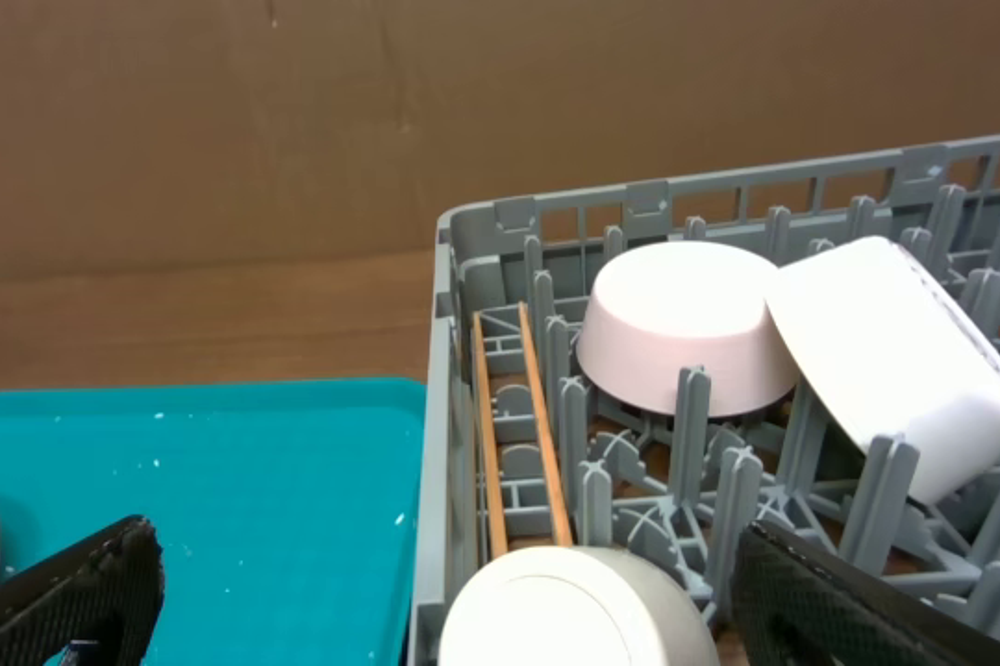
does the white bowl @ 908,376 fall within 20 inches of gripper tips Yes
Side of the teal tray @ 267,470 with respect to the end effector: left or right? Left, no doubt.
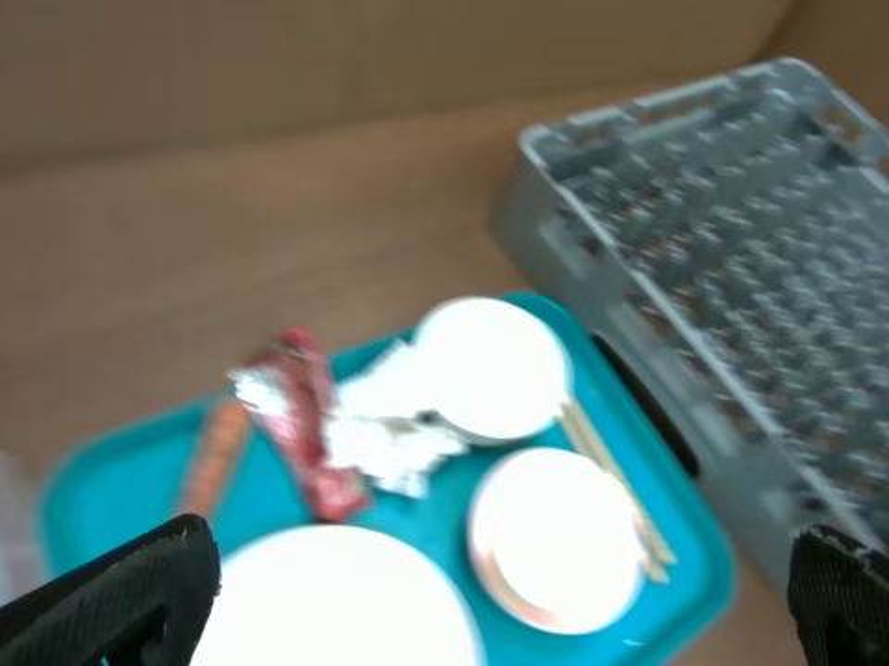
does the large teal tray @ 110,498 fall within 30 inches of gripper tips Yes
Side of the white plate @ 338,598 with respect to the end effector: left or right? Left, no doubt.
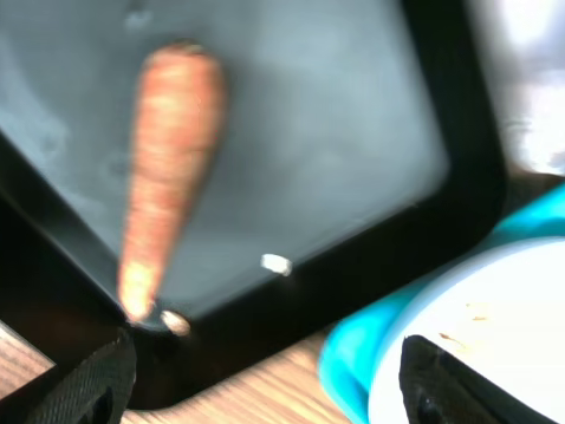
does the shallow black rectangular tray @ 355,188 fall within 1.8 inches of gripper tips No
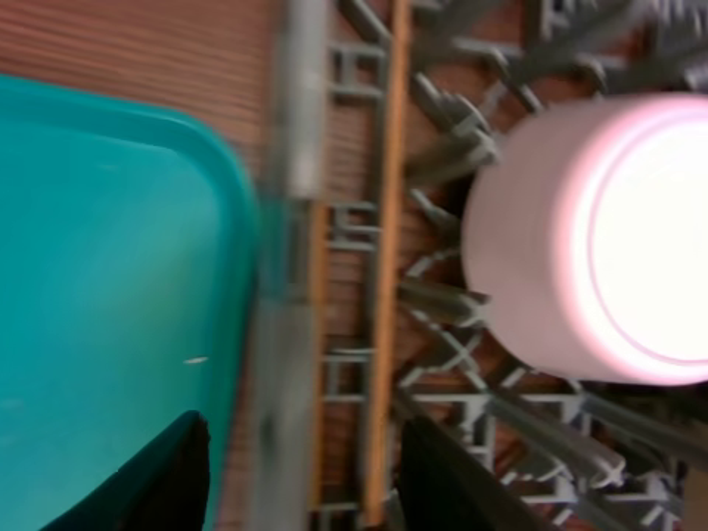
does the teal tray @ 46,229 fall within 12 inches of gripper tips Yes
